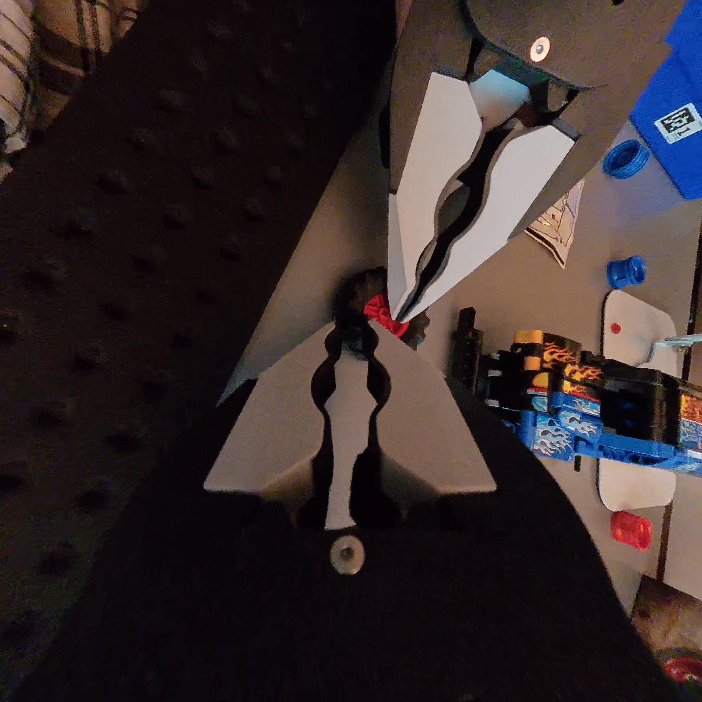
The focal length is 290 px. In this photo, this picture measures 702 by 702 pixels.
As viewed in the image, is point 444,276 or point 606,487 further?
point 606,487

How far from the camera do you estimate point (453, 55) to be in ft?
0.337

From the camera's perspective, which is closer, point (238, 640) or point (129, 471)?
point (238, 640)

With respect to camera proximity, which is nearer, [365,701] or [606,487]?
[365,701]

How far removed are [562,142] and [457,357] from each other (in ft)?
0.391

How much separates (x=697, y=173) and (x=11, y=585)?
2.258ft

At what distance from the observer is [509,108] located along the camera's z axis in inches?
4.97

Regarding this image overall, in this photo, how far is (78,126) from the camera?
0.363 ft

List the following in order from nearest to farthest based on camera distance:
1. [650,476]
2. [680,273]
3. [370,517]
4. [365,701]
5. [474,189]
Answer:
[365,701], [474,189], [370,517], [650,476], [680,273]

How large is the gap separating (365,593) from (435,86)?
15.0 cm

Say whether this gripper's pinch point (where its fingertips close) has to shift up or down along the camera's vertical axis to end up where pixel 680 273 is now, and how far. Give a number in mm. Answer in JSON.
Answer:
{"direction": "up", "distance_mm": 89}

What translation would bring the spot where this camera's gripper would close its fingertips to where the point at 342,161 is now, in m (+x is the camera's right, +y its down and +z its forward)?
(-0.006, -0.102, 0.028)

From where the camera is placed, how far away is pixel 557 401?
0.536ft

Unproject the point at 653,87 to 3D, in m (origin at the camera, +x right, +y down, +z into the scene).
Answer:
(0.325, -0.283, 0.316)

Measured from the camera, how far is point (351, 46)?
16.5 cm

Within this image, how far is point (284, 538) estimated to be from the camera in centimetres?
5.1

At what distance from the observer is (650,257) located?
359mm

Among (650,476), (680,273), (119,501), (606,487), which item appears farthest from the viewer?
(680,273)

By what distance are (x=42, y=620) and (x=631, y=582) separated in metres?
0.467

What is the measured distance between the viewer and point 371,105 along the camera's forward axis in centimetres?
19.1

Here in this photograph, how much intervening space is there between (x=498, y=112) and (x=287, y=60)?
107 mm

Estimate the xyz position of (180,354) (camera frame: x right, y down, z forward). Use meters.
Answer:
(-0.070, 0.001, 0.121)

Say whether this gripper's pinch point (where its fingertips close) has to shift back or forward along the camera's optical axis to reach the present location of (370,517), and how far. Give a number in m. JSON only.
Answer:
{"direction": "forward", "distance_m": 0.022}

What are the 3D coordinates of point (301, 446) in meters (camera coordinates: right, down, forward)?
(-0.012, 0.023, 0.072)

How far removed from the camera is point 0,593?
94 mm

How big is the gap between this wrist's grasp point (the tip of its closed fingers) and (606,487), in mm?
317

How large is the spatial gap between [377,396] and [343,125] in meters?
0.154
